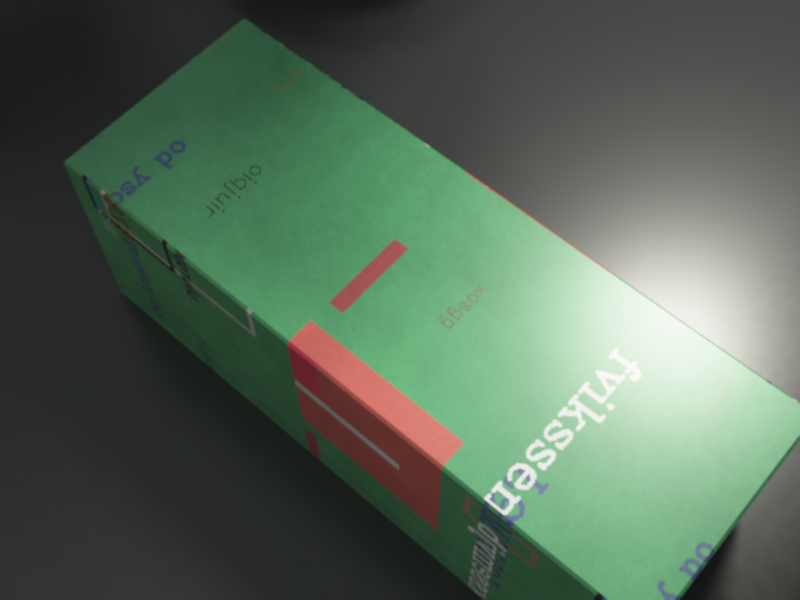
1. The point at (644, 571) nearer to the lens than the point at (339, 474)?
yes
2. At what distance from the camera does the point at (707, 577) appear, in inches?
about 12.8 in
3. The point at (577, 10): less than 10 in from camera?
no
